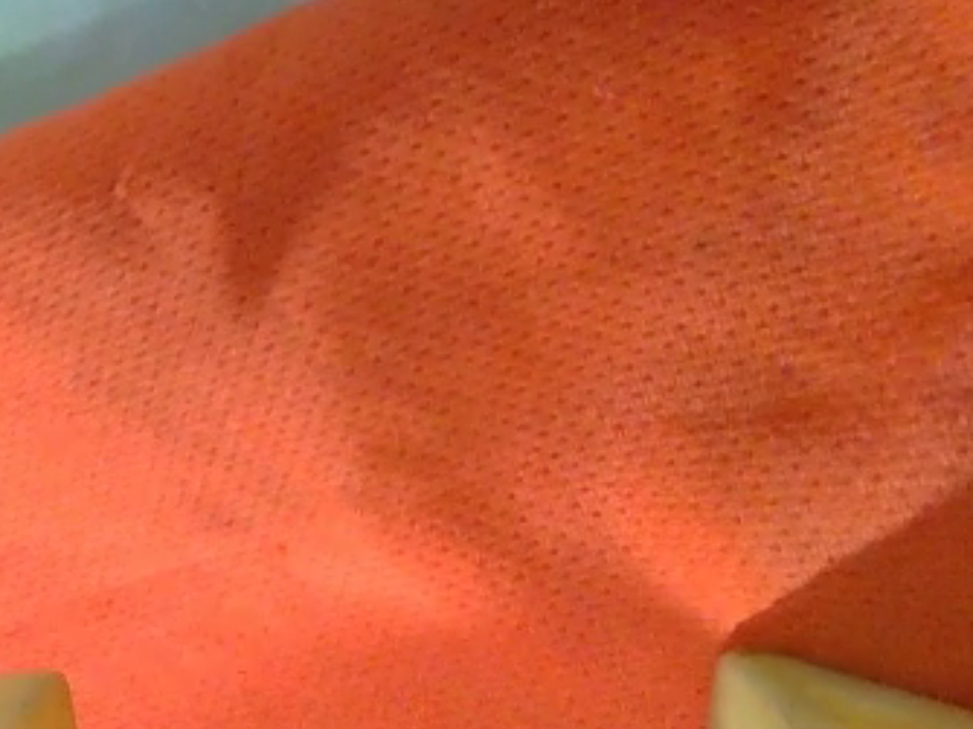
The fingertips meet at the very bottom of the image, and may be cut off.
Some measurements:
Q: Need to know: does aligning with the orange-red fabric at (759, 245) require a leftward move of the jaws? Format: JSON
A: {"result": false}
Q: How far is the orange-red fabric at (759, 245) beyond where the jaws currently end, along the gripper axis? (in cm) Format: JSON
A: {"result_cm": 1.1}
